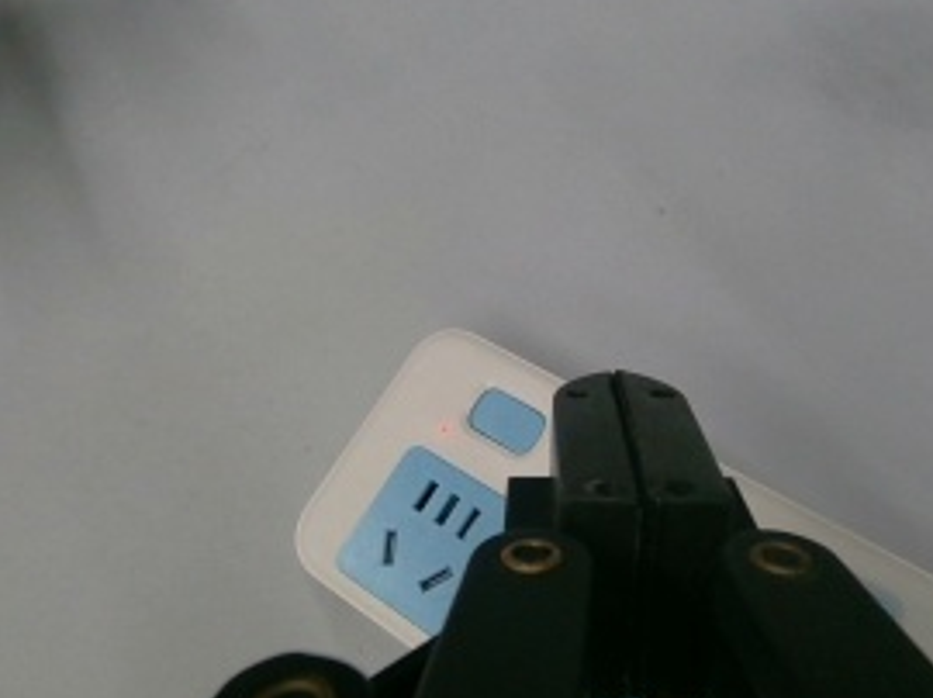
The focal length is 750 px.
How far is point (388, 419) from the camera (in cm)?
18.7
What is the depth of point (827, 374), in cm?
19.8
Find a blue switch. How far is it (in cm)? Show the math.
Pixel: (506, 419)
Opposite edges: (474, 403), (537, 439)
Size in pixels = √((537 - 474)² + (439 - 403)²) = 73 px
Physical size ≈ 1.8 cm
Depth = focal length · physical size / size in pixels = 750 · 1.8 / 73 = 18.5 cm
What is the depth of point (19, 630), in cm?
21.8
